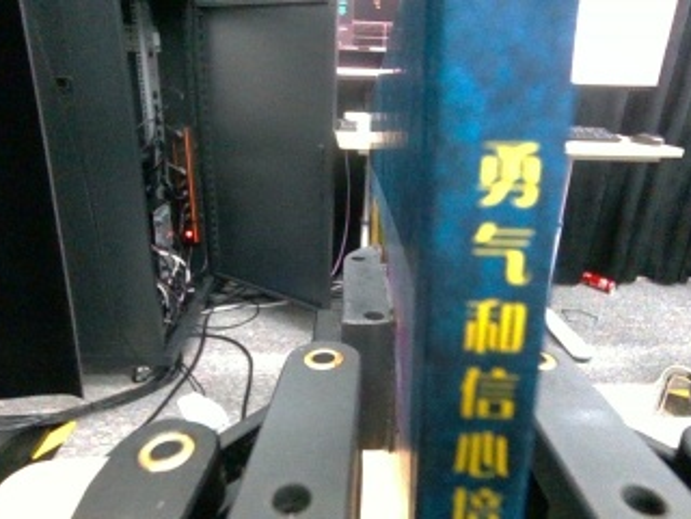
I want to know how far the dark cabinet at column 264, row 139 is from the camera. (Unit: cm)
160cm.
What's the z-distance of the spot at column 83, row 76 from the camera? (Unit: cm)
112cm.
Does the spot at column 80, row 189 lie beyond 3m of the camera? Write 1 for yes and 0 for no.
0
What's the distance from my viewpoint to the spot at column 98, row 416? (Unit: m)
1.34m.
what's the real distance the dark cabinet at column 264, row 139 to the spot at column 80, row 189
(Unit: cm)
60cm.
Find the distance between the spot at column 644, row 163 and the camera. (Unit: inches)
80in.
